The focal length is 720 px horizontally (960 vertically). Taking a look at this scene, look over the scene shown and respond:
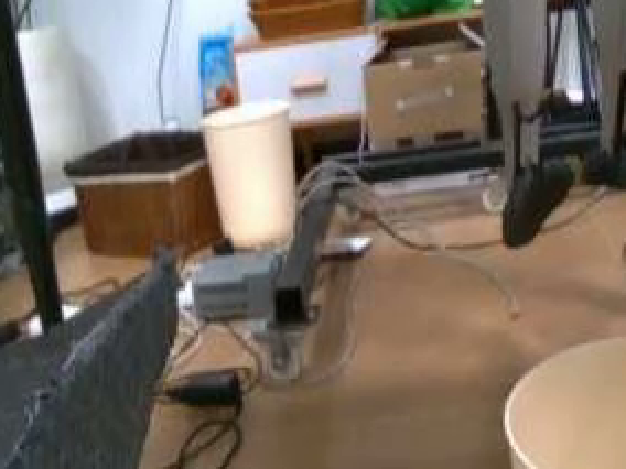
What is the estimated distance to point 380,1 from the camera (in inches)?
94.46

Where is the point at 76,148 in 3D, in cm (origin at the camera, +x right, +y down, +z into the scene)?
(-81.3, -22.1, 262.7)

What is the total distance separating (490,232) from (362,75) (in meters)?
0.71

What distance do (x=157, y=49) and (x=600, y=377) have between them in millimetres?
2381

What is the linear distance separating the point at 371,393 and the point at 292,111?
128.0 cm

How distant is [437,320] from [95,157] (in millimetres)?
1274

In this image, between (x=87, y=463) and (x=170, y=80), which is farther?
(x=170, y=80)

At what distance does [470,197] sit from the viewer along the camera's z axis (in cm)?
206.5

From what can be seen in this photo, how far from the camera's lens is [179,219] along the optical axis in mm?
2069

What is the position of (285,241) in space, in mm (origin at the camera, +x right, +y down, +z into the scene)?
(-70, 16, 2043)

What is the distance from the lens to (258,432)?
1.22 meters

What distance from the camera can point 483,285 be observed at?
1564 millimetres

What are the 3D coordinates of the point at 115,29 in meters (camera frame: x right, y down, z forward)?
(-0.719, -0.567, 2.796)

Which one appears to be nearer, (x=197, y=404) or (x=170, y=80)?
(x=197, y=404)

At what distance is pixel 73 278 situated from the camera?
2.09m

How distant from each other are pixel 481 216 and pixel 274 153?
58.4 centimetres

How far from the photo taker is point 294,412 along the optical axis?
1245 millimetres

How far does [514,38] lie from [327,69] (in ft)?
4.27

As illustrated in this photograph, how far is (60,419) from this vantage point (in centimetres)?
8.6

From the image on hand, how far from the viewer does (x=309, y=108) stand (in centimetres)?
240.9

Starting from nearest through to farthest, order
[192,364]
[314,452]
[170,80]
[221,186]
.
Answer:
1. [314,452]
2. [192,364]
3. [221,186]
4. [170,80]

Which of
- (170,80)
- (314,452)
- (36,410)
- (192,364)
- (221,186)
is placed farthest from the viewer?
(170,80)

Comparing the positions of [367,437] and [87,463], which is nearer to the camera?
[87,463]
